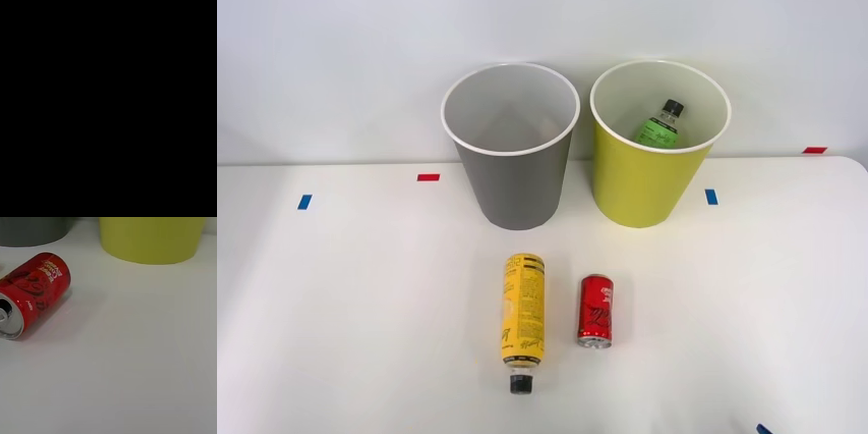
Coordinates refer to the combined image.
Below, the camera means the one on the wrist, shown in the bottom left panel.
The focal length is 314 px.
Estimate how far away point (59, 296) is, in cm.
34.7
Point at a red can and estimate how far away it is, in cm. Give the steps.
Location: (24, 294)
Endpoints: (7, 274), (43, 315)
Size in the image = √((43 − 7)² + (315 − 274)²) = 55 px
True size ≈ 5.2 cm
Depth = focal length × true size / size in the image = 314 × 5.2 / 55 = 29.7 cm
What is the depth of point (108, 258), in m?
0.475
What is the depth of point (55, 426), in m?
0.229
